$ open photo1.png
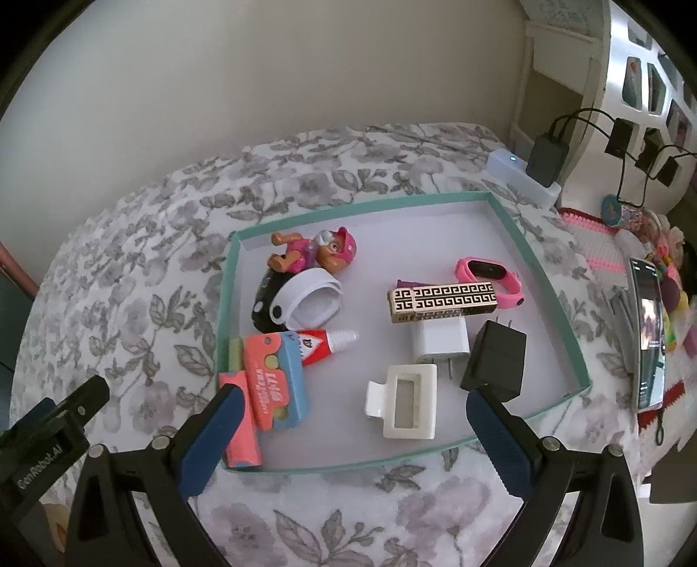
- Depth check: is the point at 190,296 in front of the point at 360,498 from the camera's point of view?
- no
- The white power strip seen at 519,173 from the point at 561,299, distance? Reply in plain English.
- Measured point to point, the white power strip seen at 519,173 and the point at 561,299 are 19.2 centimetres apart.
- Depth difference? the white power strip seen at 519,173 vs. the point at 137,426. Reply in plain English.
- Relative to the point at 137,426, the white power strip seen at 519,173 is further back by 9.4 centimetres.
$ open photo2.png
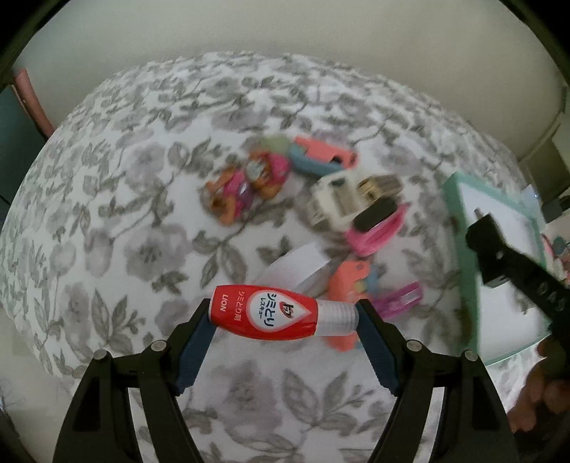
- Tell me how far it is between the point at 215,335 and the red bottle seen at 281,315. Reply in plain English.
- distance from the point at 215,335 to the red bottle seen at 281,315 is roughly 9.0 centimetres
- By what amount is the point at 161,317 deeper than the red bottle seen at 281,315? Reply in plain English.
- The distance from the camera to the point at 161,317 minus the distance to the red bottle seen at 281,315 comes out to 6.2 centimetres.
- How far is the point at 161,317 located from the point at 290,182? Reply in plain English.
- Taking depth into account, the point at 161,317 and the point at 290,182 are 17.6 centimetres apart.
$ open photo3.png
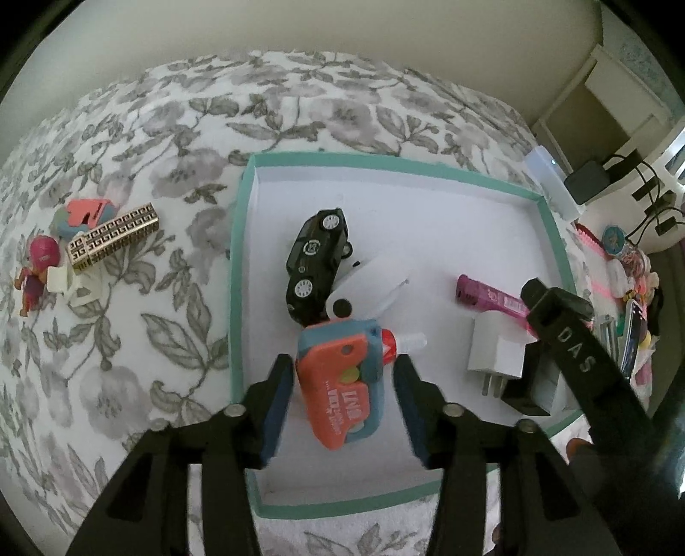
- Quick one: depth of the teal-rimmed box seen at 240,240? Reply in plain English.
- Measured from the camera, the teal-rimmed box seen at 240,240 is 15.0 centimetres away.
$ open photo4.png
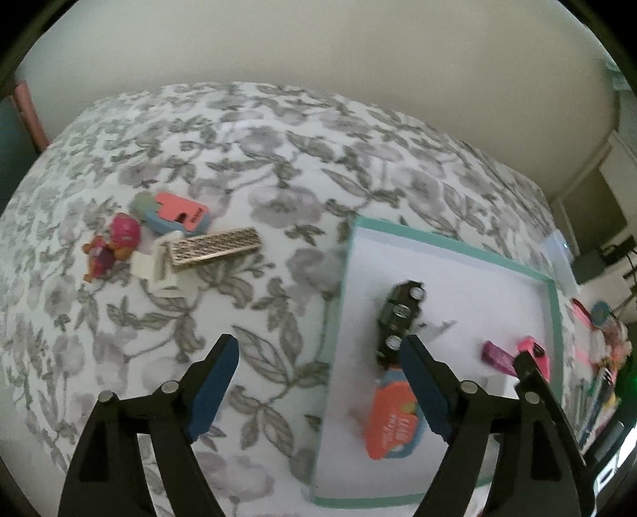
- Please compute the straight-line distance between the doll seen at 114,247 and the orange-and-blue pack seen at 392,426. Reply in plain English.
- The orange-and-blue pack seen at 392,426 lies at a distance from the doll seen at 114,247 of about 28.2 centimetres.
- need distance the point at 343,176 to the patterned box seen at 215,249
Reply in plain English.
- The segment joining the point at 343,176 and the patterned box seen at 215,249 has a length of 16.4 centimetres.
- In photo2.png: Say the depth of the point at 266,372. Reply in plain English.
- The point at 266,372 lies at roughly 15.1 centimetres from the camera.
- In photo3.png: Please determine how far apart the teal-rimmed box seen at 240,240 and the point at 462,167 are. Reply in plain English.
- The straight-line distance between the teal-rimmed box seen at 240,240 and the point at 462,167 is 23.3 centimetres.
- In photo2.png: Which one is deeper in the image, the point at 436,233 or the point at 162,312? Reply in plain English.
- Measured from the camera, the farther of the point at 162,312 and the point at 436,233 is the point at 436,233.
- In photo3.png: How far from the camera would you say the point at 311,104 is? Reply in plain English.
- Looking through the camera, the point at 311,104 is about 22.3 centimetres away.
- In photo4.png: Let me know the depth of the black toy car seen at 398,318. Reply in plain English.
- The z-distance from the camera to the black toy car seen at 398,318 is 17.1 centimetres.
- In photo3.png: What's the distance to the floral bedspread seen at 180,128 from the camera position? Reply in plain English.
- The range from the camera to the floral bedspread seen at 180,128 is 19.6 centimetres.
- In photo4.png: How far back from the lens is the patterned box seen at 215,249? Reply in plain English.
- From where the picture was taken, the patterned box seen at 215,249 is about 18.0 centimetres away.
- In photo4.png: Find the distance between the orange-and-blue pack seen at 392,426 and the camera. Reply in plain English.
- The photo places the orange-and-blue pack seen at 392,426 at a depth of 13.2 centimetres.
